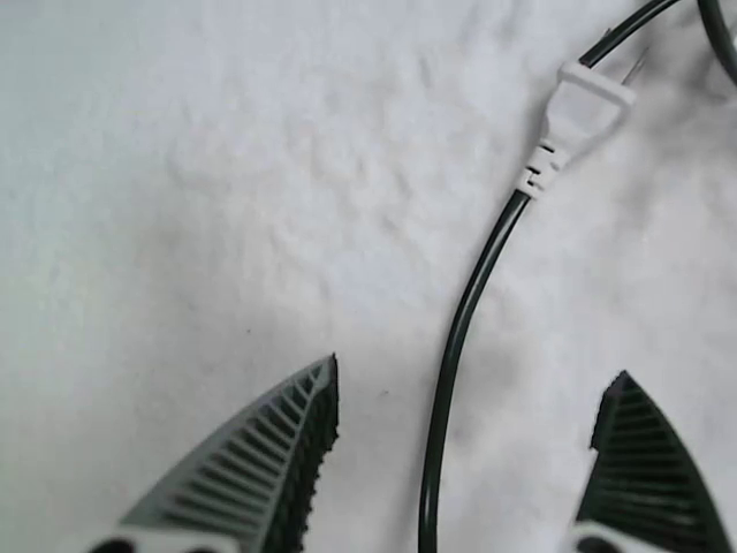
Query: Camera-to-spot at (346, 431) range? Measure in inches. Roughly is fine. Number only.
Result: 6
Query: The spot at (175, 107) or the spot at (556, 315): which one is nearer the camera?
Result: spot at (556, 315)
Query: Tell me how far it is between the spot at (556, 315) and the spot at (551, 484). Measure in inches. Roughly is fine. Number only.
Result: 2
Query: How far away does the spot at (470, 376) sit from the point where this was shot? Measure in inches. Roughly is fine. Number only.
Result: 6
